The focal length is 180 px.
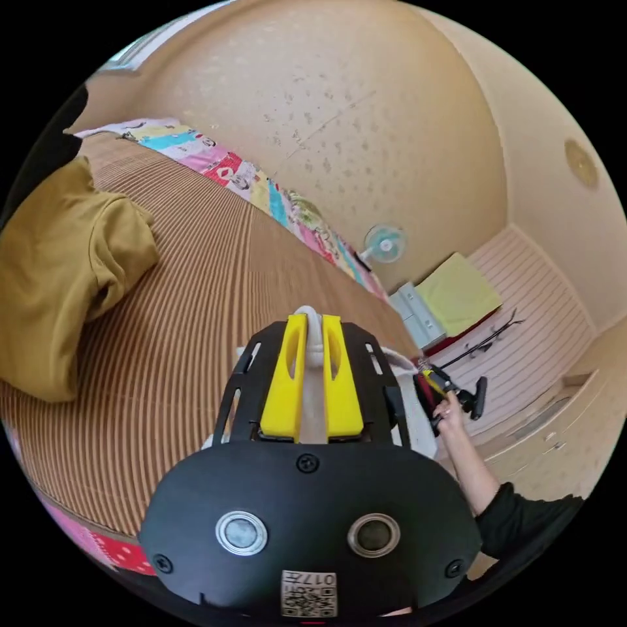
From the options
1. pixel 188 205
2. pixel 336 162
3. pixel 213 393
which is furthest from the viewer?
pixel 336 162

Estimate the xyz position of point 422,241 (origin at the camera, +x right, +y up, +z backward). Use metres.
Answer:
(1.579, 1.183, -2.368)

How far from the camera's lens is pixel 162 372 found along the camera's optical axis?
21.1cm

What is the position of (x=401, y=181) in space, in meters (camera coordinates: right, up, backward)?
(0.984, 1.611, -1.648)

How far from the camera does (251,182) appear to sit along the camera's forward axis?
102.4 centimetres

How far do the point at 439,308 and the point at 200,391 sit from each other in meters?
3.23

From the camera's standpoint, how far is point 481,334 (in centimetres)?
232.0

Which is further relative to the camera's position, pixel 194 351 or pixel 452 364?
pixel 452 364

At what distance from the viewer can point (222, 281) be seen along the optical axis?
0.40 m

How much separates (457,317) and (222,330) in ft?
10.36

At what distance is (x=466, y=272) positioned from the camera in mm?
2397

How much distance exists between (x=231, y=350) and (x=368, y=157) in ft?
7.06

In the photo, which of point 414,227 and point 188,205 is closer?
point 188,205

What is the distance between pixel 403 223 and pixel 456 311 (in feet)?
5.25

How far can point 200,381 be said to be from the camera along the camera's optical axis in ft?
0.82

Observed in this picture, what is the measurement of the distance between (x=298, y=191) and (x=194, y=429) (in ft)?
6.73

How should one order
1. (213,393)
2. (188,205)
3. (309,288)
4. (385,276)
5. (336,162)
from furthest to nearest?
(385,276) → (336,162) → (309,288) → (188,205) → (213,393)

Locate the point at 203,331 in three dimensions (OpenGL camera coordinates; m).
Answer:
(-0.210, -0.020, -0.302)

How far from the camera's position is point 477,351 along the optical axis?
7.630 feet

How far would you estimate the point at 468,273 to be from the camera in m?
2.37

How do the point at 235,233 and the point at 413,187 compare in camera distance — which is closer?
the point at 235,233

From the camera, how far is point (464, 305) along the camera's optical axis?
2.35 meters

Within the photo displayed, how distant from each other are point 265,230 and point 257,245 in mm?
175
